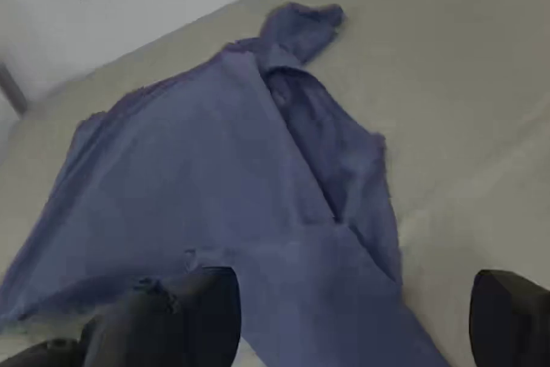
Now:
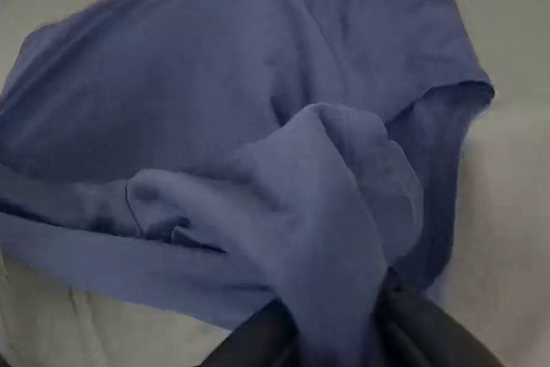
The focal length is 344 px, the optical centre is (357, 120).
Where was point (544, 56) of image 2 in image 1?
[485, 119]
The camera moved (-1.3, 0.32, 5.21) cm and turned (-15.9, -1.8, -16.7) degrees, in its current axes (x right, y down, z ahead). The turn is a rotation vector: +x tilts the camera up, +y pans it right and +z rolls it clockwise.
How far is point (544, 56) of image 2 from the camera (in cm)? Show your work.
In image 1: (485, 119)
Lens distortion: too large to triangulate
Depth by eye ≈ 25.4 cm
